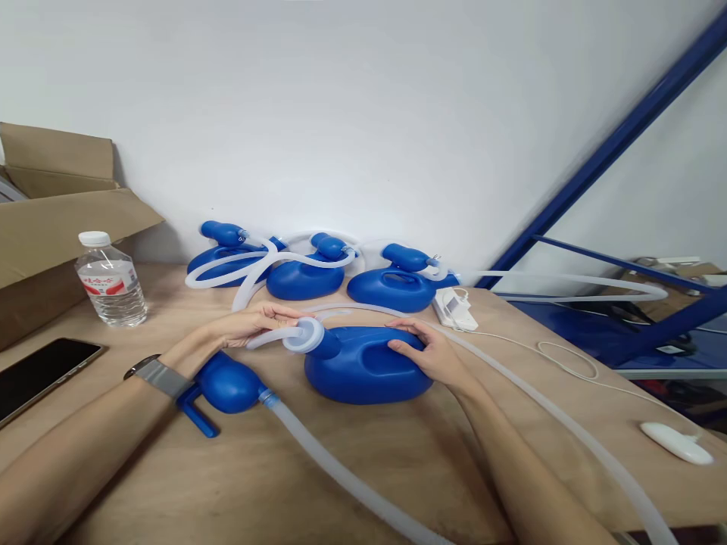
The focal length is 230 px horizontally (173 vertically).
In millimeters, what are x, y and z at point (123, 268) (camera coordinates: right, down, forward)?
(-360, -8, 279)

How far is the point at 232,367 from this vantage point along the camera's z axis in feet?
0.94

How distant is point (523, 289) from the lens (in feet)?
3.64

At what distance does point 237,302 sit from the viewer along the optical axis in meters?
0.31

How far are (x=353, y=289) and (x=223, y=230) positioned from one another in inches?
15.03

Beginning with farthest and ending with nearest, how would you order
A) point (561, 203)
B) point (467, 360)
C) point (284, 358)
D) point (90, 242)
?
1. point (561, 203)
2. point (467, 360)
3. point (284, 358)
4. point (90, 242)

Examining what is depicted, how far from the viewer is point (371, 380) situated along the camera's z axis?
0.33m

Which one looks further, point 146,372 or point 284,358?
point 284,358

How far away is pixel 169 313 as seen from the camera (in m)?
0.39

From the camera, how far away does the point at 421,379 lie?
37.5cm

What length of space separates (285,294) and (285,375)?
250 mm

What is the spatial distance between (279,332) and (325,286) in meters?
0.31

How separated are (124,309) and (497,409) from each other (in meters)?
0.57

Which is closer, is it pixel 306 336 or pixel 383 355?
pixel 306 336

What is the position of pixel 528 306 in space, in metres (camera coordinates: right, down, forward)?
(0.605, 0.170, 1.089)

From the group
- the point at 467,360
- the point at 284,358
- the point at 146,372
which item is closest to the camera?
the point at 146,372

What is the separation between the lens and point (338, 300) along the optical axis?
621mm

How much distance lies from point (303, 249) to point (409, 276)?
0.30m

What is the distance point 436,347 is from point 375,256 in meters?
0.45

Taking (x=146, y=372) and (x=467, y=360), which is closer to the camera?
(x=146, y=372)

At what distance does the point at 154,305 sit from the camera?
1.317ft

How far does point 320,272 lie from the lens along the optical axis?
0.56 m

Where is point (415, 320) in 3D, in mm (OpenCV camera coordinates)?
(73, 95, 384)
